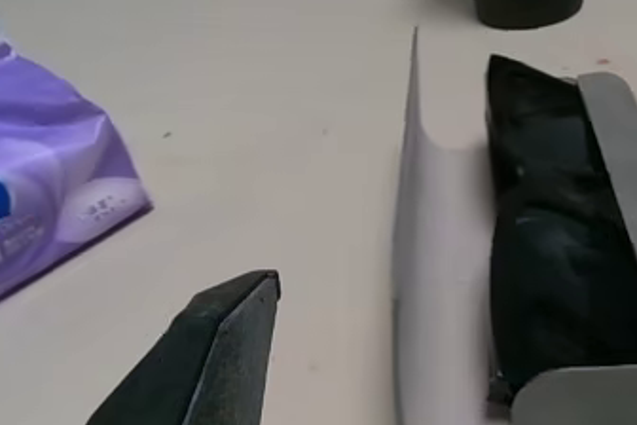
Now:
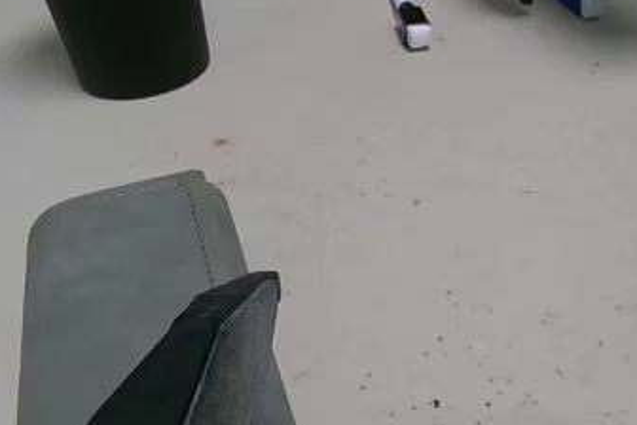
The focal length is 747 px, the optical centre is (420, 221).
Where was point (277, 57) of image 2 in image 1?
out of view
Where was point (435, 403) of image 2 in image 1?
out of view
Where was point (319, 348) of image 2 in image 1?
out of view
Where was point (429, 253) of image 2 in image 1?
out of view
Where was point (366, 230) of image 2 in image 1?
out of view
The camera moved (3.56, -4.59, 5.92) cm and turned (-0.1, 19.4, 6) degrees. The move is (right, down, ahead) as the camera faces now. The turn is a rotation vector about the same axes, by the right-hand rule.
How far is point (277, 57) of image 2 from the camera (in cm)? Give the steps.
Same point in image 1: out of view, so can't triangulate
Depth: about 35.0 cm
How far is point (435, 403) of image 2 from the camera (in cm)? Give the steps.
Same point in image 1: out of view, so can't triangulate
Depth: about 18.6 cm
